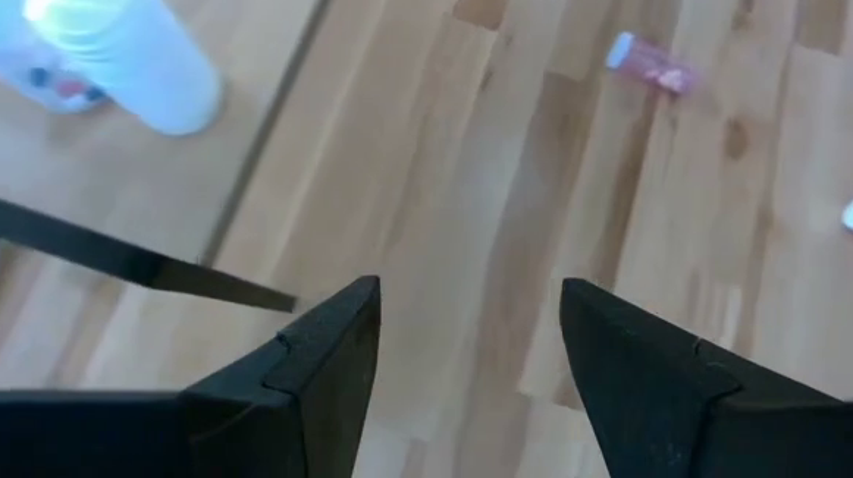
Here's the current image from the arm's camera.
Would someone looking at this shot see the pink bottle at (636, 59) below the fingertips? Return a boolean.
false

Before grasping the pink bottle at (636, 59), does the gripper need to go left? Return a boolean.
false

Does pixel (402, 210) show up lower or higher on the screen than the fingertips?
higher

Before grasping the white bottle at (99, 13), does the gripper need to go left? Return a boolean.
true

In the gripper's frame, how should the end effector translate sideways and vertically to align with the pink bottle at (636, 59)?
right: 0.141m and up: 0.046m

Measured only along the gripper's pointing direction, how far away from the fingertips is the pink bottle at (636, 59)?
0.283m

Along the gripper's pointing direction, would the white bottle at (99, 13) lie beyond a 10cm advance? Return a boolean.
false

